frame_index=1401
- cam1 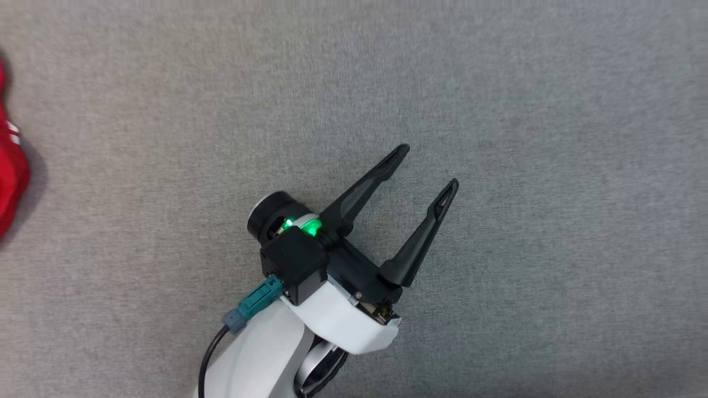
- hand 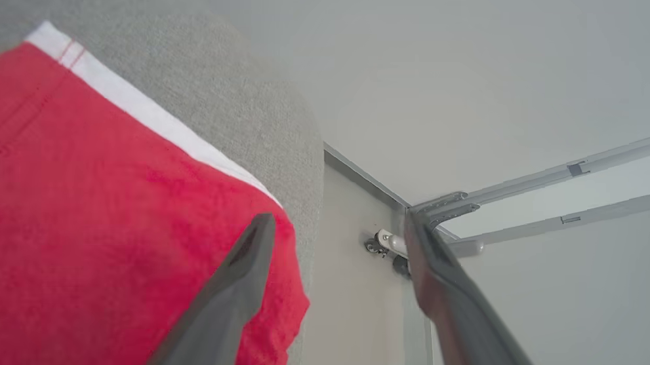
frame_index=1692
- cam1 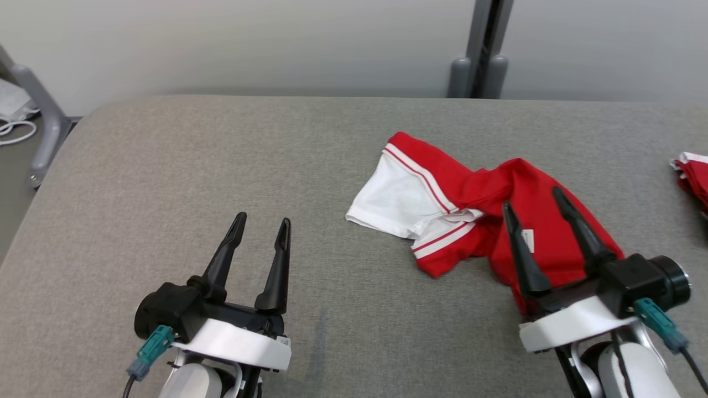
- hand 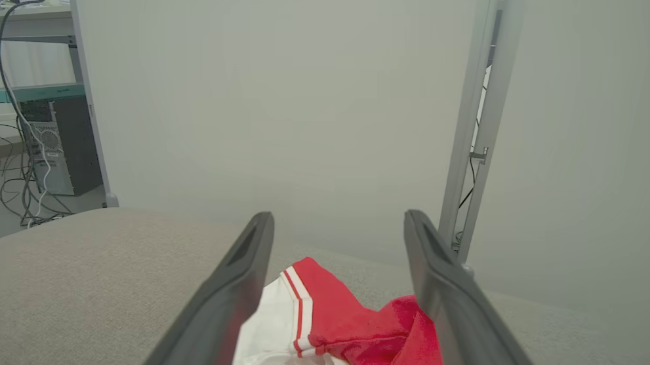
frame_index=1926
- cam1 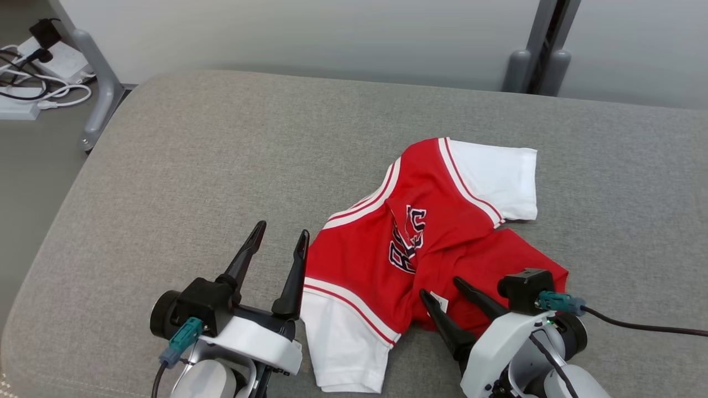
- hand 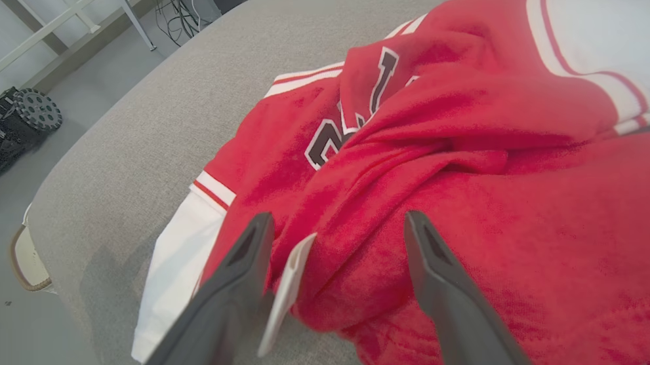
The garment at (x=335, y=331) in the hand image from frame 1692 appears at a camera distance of 9.5 inches.
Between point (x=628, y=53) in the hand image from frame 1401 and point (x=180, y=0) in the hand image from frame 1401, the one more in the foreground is point (x=180, y=0) in the hand image from frame 1401.
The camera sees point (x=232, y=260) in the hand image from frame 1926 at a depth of 3.3 inches.
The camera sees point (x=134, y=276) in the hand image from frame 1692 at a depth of 15.2 inches.
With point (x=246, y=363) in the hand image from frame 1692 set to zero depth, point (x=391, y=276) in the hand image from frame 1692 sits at 7.5 inches.
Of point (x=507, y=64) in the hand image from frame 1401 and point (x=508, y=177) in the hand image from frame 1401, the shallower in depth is point (x=507, y=64) in the hand image from frame 1401.
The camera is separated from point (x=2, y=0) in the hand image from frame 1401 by 5.5 inches.
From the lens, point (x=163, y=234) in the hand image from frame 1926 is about 8.3 inches away.
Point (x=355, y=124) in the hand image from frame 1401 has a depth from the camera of 27.2 inches.
